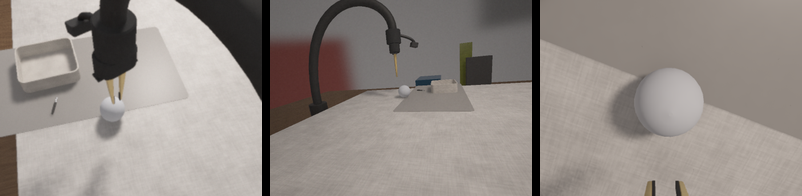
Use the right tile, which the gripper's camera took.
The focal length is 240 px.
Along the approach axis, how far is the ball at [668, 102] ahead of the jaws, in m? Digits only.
0.050
